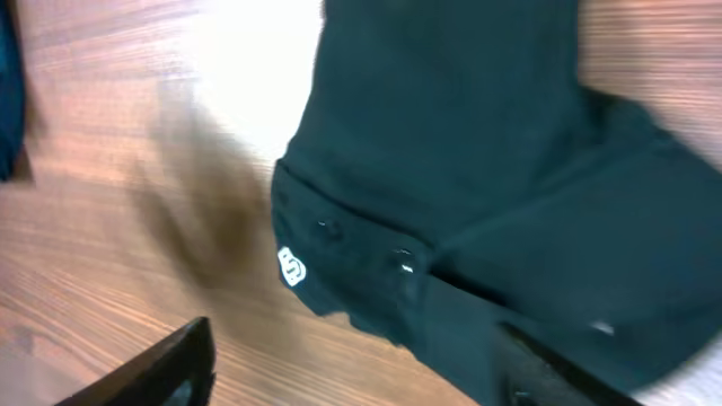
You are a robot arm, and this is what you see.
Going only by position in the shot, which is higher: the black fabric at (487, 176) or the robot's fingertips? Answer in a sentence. In the shot, the black fabric at (487, 176) appears higher than the robot's fingertips.
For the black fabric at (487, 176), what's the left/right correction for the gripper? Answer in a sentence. The horizontal offset in the image from the tool tip to the black fabric at (487, 176) is 66 millimeters right.
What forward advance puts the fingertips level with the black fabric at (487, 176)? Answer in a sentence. In the pointing direction, the distance still to close between the jaws and the black fabric at (487, 176) is 105 millimeters.
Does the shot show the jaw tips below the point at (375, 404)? No.
